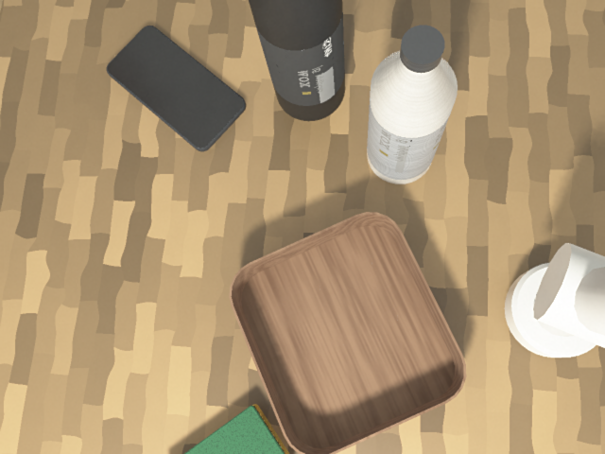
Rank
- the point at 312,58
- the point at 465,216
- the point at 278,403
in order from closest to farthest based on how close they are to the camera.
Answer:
the point at 312,58 < the point at 278,403 < the point at 465,216

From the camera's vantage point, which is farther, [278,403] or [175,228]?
[175,228]

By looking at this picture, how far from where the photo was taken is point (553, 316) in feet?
1.49

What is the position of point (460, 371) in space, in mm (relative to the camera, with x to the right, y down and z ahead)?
(142, 130, 540)

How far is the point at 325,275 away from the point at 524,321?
0.627 ft

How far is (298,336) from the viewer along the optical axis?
0.59 meters

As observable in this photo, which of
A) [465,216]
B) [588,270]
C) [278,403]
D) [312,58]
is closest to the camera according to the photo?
[588,270]

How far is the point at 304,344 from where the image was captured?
0.59 metres

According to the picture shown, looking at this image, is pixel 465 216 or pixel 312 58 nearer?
pixel 312 58

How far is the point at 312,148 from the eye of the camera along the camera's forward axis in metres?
0.64

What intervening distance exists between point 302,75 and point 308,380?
0.29 m

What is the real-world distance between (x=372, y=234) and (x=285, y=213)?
3.68 inches

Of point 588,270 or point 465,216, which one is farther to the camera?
point 465,216

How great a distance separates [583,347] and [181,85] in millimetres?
481

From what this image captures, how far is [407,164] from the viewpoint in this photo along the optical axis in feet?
1.84

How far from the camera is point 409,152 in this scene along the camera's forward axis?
1.739 feet

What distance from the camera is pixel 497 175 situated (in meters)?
0.62

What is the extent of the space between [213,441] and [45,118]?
0.40 metres

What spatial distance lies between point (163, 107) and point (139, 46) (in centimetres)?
8.0

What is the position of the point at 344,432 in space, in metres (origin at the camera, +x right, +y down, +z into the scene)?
(0.040, 0.195, 0.570)

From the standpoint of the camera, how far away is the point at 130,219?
639mm

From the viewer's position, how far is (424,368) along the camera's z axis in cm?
57.7

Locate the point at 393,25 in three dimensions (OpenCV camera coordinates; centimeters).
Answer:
(10.1, -22.3, 66.3)
